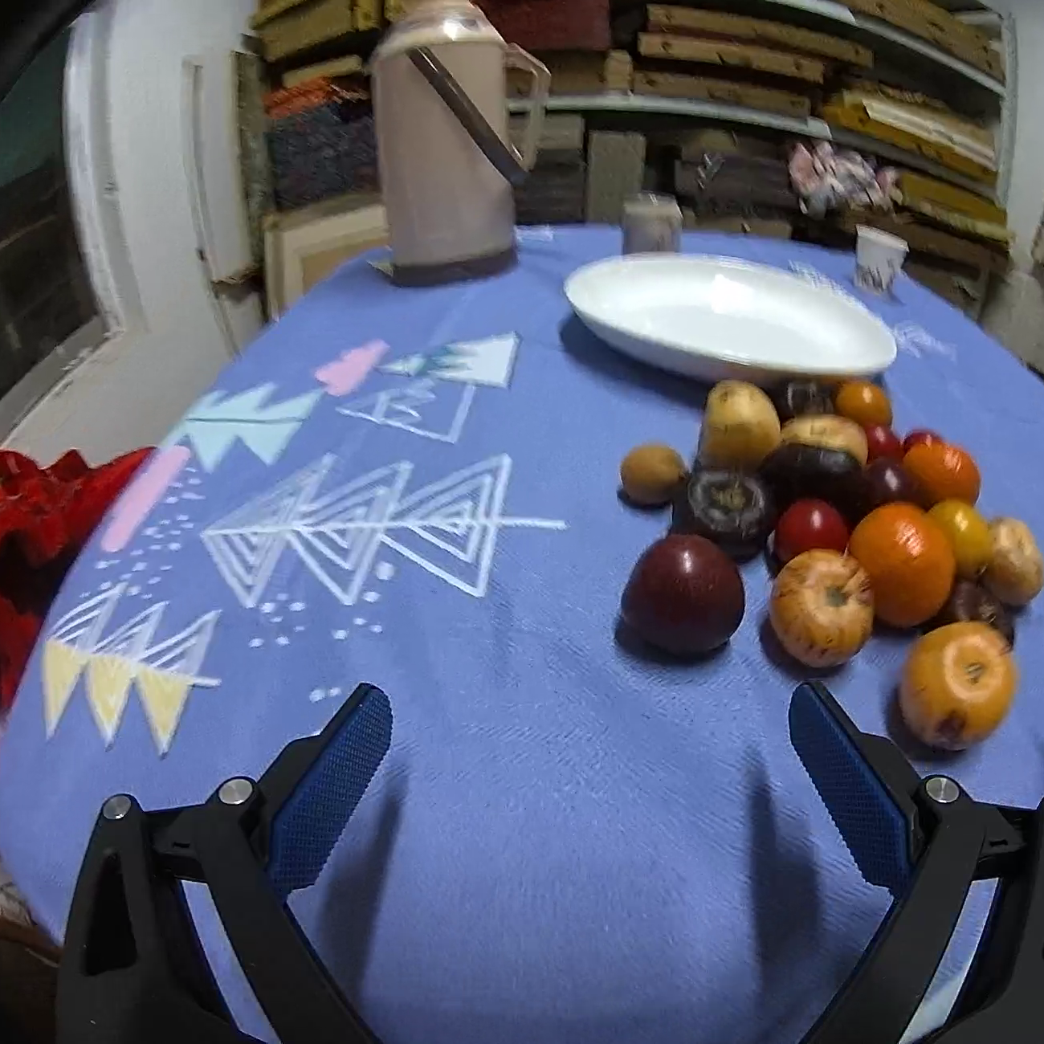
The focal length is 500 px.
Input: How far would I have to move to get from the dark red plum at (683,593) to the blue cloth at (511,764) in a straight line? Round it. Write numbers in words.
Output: Seven centimetres
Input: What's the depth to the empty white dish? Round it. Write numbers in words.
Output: Thirty-eight centimetres
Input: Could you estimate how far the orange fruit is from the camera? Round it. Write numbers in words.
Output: Twelve centimetres
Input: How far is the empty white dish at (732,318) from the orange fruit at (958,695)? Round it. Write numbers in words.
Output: Thirty-six centimetres
